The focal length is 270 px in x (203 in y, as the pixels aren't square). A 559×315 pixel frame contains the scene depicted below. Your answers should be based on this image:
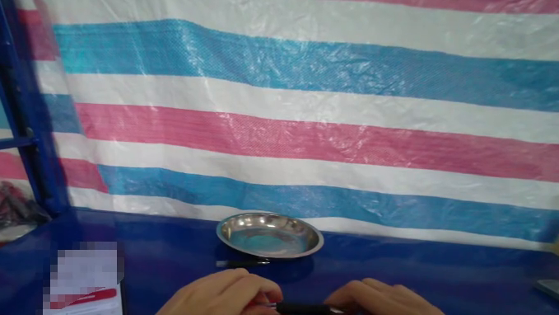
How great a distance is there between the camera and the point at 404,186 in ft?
1.587

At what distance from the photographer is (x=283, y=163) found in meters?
0.430

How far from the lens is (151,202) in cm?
46.3

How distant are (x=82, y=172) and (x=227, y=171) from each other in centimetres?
26.1

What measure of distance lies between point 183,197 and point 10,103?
0.321m

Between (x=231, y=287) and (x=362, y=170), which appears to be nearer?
(x=231, y=287)

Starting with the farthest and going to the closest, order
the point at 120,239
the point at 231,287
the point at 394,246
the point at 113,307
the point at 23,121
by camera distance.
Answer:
the point at 394,246, the point at 120,239, the point at 23,121, the point at 113,307, the point at 231,287

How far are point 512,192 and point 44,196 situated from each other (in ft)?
2.568

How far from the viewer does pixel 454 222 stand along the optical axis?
1.697 feet

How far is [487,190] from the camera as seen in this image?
50.5 centimetres

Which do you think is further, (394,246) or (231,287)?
(394,246)

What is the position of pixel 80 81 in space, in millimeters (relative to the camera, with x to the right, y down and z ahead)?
(-311, -161, 407)

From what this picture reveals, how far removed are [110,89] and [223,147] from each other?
0.713ft

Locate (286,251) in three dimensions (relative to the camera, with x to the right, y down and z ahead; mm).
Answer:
(12, 172, 361)

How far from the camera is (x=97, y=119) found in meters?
0.417

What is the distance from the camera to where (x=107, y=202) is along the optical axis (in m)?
0.432

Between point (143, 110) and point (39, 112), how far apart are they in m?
0.154

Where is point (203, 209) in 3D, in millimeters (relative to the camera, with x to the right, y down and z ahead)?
(-134, 118, 449)

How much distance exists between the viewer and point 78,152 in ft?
1.326

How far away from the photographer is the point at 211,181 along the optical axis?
42.3 cm

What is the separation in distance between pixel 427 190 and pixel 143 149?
476 mm

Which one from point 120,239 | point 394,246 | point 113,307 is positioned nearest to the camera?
point 113,307

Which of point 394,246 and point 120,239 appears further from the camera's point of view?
point 394,246
